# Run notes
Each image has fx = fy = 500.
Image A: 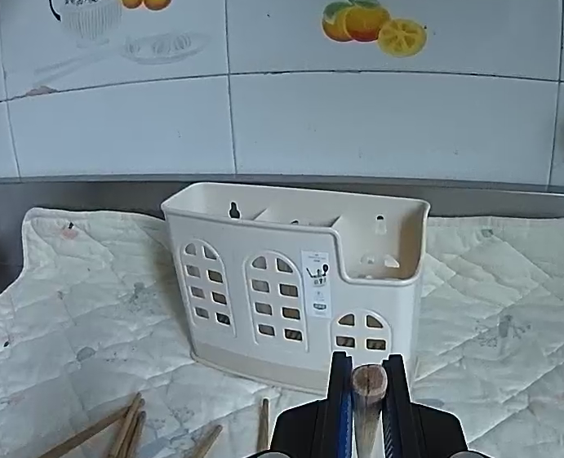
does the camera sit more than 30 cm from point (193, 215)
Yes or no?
Yes.
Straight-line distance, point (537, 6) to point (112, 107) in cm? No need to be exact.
Approx. 47 cm.
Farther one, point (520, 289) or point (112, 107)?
Point (112, 107).
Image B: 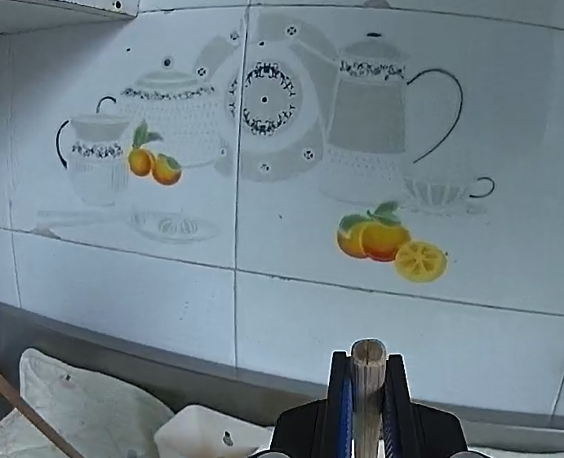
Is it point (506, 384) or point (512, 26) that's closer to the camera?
Point (512, 26).
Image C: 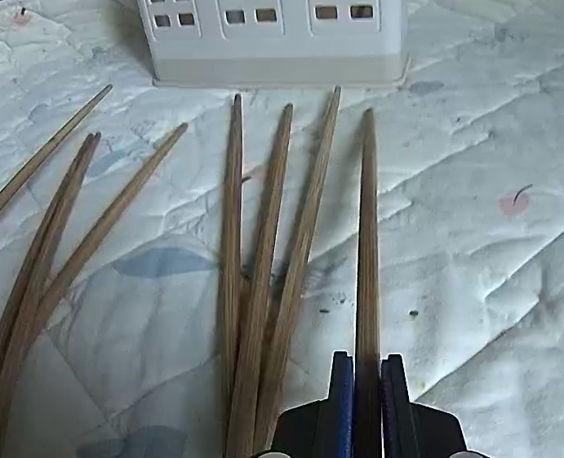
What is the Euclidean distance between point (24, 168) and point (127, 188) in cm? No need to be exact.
Approx. 10 cm.
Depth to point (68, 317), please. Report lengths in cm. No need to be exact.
Approx. 20 cm.
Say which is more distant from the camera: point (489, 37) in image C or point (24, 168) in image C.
Point (489, 37) in image C.
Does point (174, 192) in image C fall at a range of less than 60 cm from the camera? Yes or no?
Yes.
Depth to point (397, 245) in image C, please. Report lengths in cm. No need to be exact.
Approx. 20 cm.
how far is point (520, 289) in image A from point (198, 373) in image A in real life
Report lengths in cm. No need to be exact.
Approx. 32 cm.
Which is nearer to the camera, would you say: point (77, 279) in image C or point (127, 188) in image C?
Point (77, 279) in image C.
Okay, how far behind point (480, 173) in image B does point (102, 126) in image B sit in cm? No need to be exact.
Approx. 11 cm.
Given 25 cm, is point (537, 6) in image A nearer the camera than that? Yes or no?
No.
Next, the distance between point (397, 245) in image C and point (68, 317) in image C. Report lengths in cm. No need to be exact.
Approx. 14 cm.
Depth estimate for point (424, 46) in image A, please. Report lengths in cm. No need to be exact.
Approx. 44 cm.
